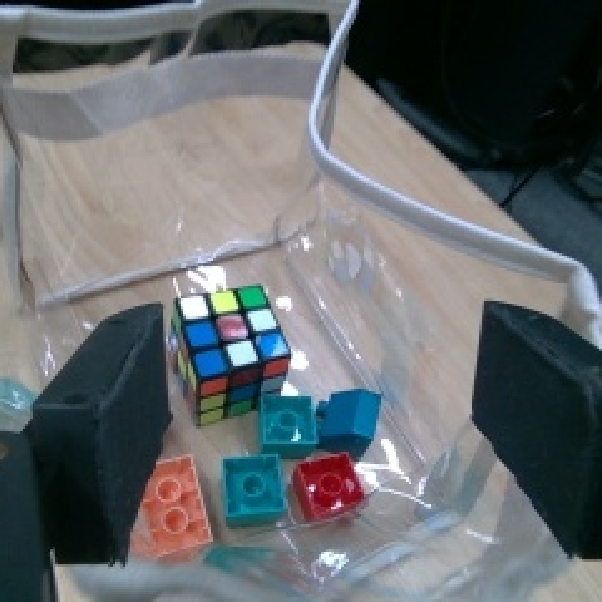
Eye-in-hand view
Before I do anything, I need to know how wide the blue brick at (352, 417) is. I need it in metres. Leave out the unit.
0.036
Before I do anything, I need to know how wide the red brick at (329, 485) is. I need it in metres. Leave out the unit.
0.036
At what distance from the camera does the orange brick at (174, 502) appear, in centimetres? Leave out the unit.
27.9
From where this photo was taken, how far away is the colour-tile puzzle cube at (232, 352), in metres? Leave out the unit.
0.299
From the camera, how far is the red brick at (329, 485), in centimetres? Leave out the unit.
30.0
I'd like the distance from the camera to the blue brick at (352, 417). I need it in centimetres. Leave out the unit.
31.8
